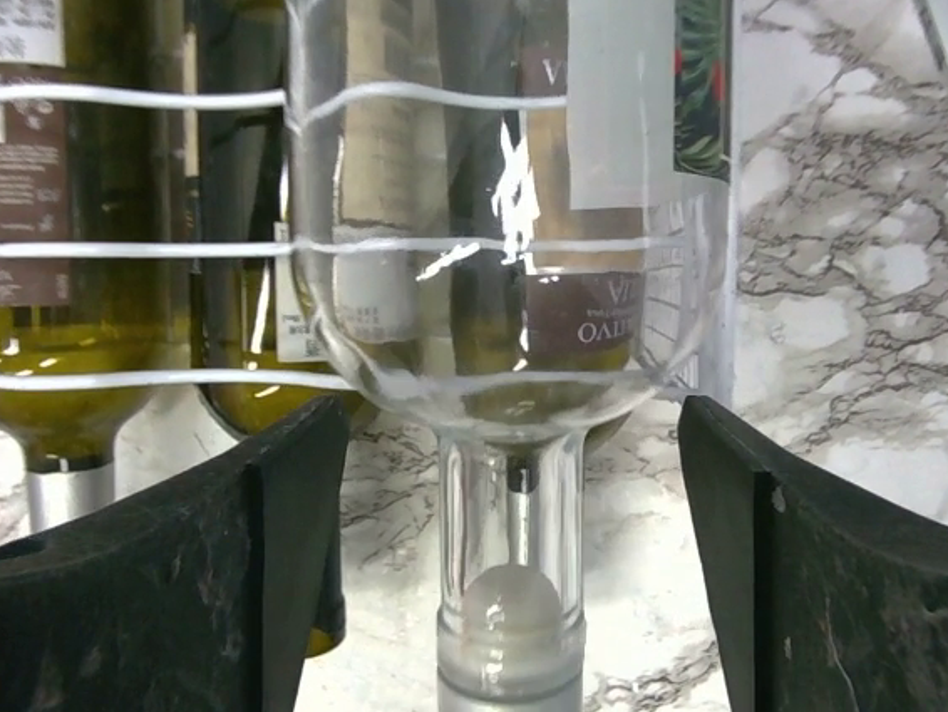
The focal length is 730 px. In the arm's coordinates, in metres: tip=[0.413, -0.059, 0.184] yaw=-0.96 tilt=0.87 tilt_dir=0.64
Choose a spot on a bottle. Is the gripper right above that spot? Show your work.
Bottle: pixel (42, 163)
Spot straight below the gripper: (518, 408)
Offset right in the picture ~ -0.163 m
Offset up in the picture ~ 0.071 m
Picture right, in the arm's axes = (cos(yaw), sin(yaw)) = (cos(-0.96), sin(-0.96)) = (0.574, -0.819)
Picture up, in the arm's axes = (-sin(yaw), cos(yaw)) = (0.819, 0.574)
Move = offset right * picture right + offset up * picture up = -0.163 * (0.574, -0.819) + 0.071 * (0.819, 0.574) = (-0.035, 0.174) m
Target = tip + move = (0.413, -0.059) + (-0.035, 0.174) = (0.378, 0.115) m
Distance to move = sqrt((-0.035)**2 + 0.174**2) = 0.177 m
Lined up (within 0.02 m)? 0.177 >= 0.02, so no
